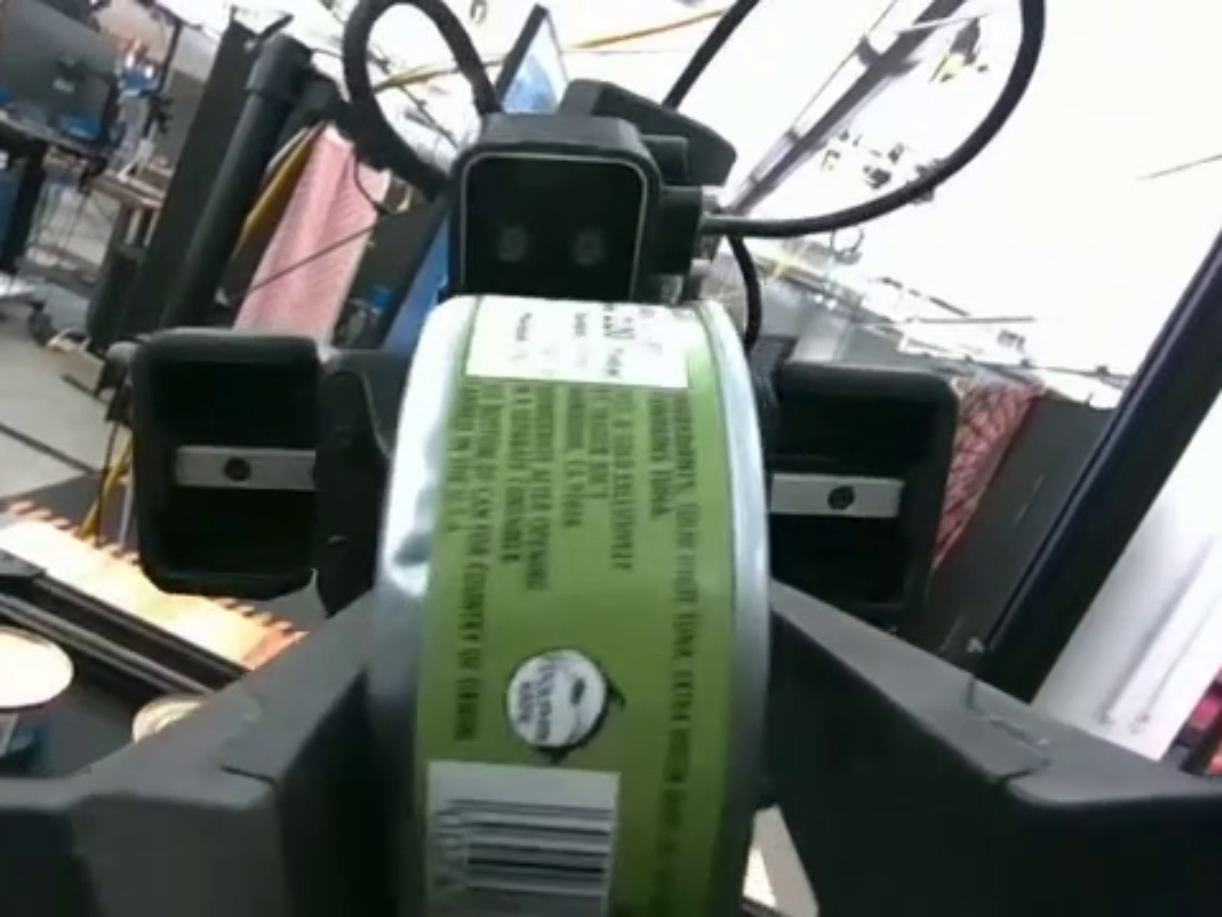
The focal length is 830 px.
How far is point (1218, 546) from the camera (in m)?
3.238
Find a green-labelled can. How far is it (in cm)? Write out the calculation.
Position in the image: (576, 653)
Edges: (380, 606), (765, 606)
Apparent size = 765 − 380 = 385 px
Real size ≈ 3.4 cm
Distance = focal length × real size / apparent size = 830 × 3.4 / 385 = 7.3 cm
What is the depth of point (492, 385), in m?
0.082
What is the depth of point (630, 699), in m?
0.071
